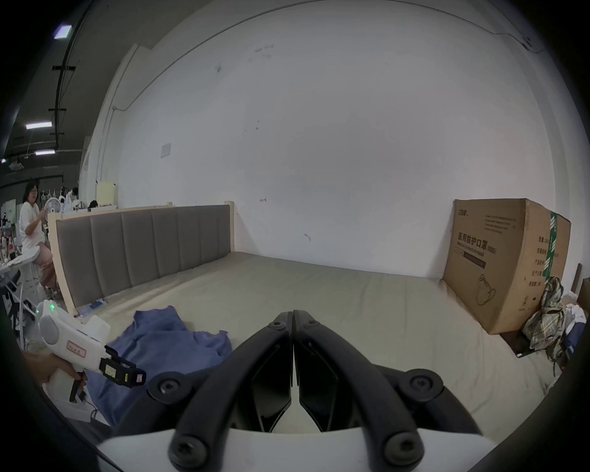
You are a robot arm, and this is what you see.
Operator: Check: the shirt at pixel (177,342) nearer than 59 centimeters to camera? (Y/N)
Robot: Y.
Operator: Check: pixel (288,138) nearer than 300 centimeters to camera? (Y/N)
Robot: Y.
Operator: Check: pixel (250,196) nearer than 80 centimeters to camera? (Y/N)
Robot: N.
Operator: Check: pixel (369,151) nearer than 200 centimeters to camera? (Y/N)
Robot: Y.
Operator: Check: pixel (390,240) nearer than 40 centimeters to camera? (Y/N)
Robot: N.
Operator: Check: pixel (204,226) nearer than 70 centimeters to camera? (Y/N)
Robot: N.
